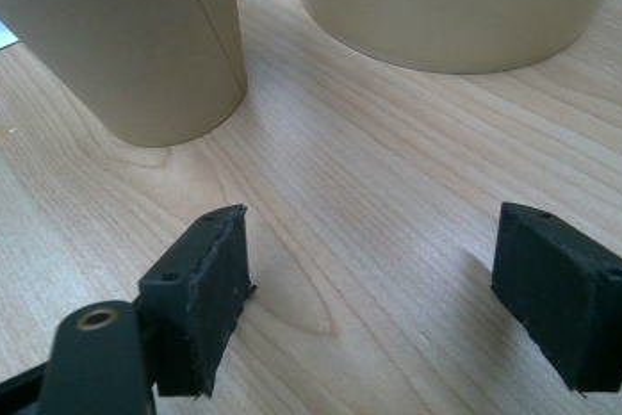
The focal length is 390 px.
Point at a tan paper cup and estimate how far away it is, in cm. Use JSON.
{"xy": [442, 29], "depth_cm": 13.0}
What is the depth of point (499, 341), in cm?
9.7
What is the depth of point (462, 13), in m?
0.124
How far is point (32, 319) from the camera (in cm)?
10.0
